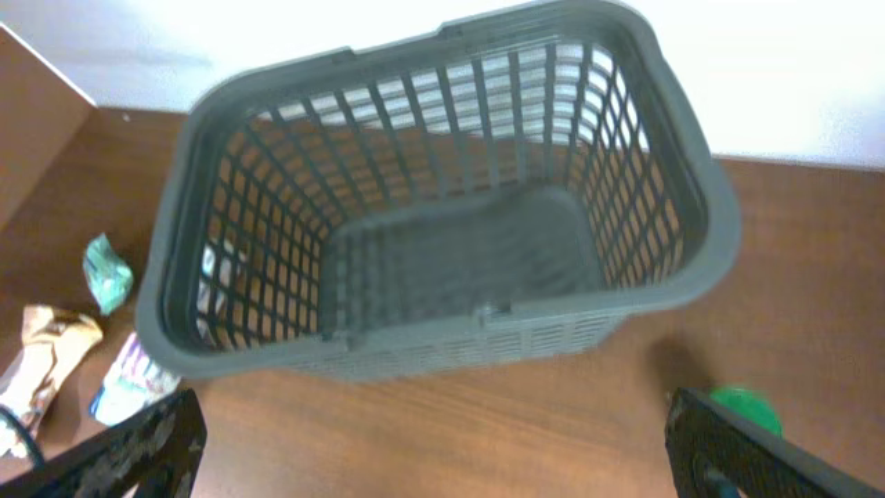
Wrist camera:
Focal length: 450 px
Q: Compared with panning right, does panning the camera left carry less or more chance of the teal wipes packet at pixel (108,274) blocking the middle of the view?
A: more
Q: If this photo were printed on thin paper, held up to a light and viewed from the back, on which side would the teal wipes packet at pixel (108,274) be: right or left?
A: right
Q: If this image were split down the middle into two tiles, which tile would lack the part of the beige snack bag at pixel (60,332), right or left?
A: right
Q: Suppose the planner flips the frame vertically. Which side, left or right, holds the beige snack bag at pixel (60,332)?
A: left
